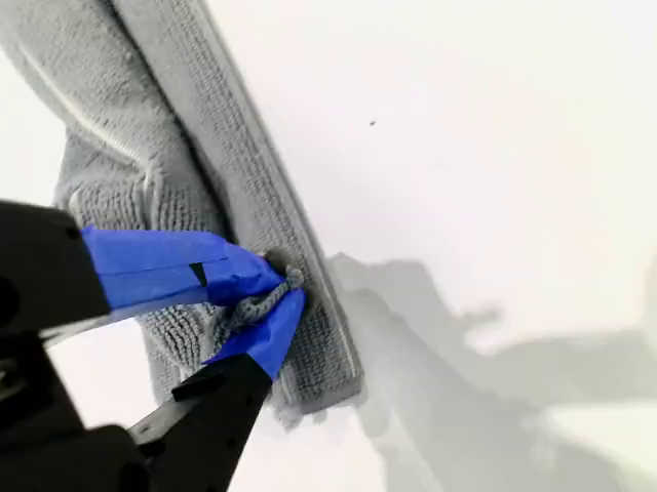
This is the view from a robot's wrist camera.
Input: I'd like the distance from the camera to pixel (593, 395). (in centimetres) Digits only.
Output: 11.2
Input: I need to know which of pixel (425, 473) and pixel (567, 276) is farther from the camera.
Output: pixel (425, 473)
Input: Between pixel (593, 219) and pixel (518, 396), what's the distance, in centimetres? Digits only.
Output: 4.8
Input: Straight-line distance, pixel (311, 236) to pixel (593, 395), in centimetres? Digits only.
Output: 8.0
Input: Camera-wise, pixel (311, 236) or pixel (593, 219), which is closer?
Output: pixel (593, 219)
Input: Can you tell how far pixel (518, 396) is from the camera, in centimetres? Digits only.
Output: 11.9
